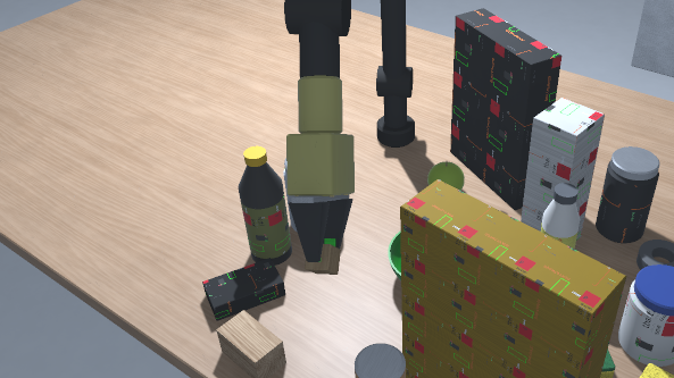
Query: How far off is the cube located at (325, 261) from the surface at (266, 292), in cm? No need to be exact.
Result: 28cm
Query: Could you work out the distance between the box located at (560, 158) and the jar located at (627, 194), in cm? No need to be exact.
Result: 14cm
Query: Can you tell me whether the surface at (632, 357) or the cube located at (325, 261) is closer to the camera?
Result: the cube located at (325, 261)
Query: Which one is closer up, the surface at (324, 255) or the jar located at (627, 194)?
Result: the surface at (324, 255)
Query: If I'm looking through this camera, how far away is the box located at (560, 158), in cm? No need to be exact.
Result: 89cm
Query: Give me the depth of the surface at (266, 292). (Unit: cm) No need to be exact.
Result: 96cm
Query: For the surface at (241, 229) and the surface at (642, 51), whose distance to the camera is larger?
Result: the surface at (642, 51)
